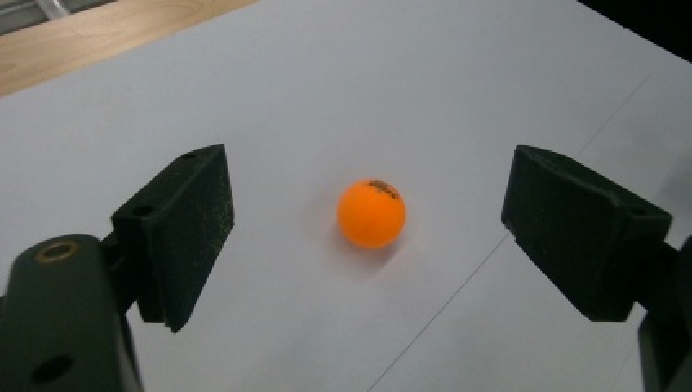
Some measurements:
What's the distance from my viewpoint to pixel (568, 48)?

~361 mm.

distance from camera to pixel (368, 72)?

~301 mm.

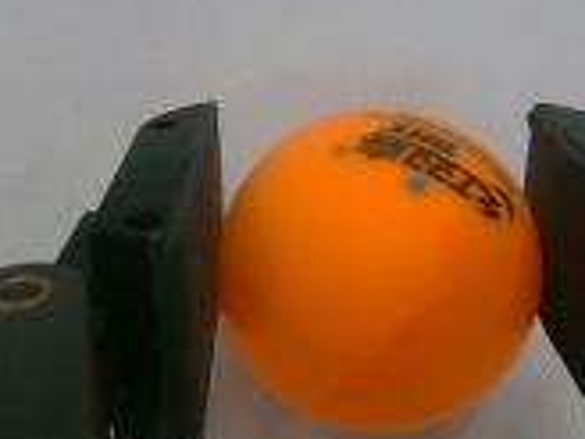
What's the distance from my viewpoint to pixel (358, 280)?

~78 mm.

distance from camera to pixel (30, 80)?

~127 mm.

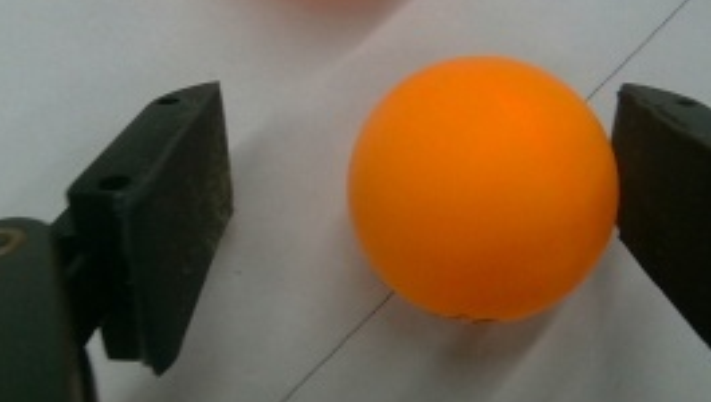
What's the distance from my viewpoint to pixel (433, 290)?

~78 mm.

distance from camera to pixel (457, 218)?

~73 mm.

